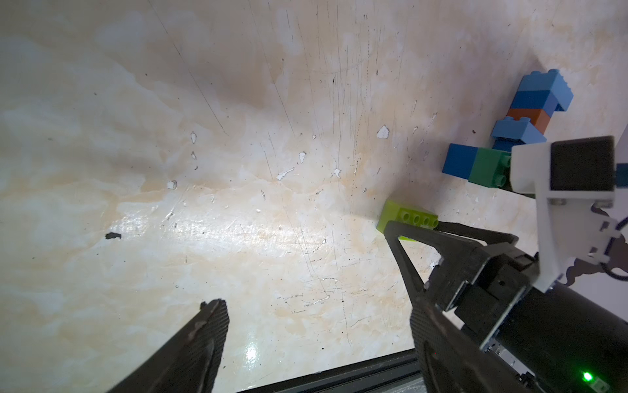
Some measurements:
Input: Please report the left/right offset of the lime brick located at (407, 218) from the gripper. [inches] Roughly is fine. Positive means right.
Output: 4
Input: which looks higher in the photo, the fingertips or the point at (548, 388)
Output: the fingertips
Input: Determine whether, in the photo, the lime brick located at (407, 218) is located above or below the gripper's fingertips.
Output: above
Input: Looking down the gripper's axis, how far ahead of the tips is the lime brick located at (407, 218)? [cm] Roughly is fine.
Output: 12
